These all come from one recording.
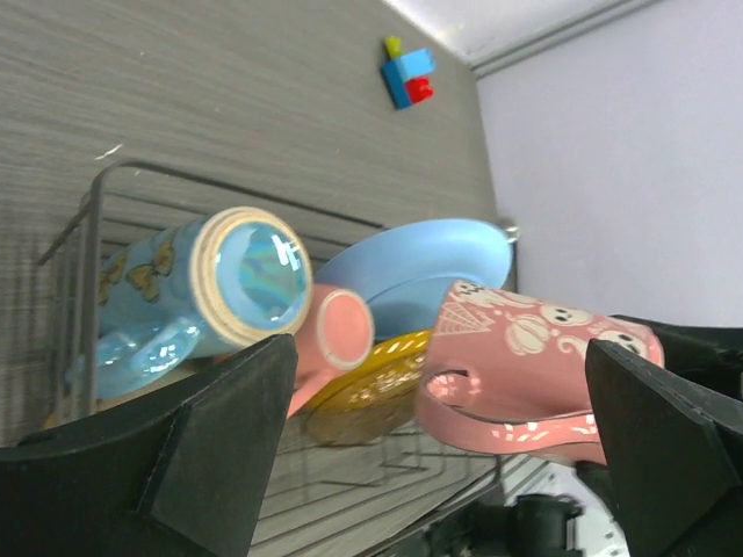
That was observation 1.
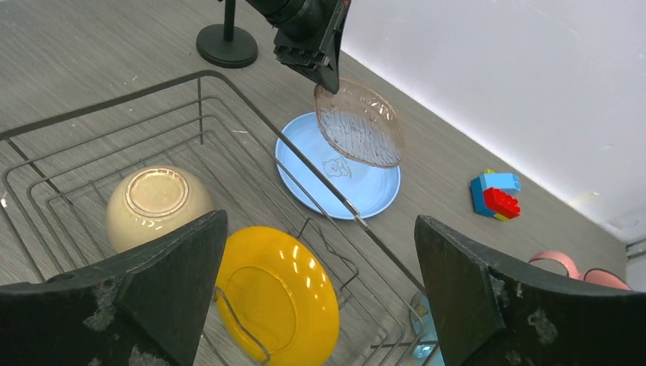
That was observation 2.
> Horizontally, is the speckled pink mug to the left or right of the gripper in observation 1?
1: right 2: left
1
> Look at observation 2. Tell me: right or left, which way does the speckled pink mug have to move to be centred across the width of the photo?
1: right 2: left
2
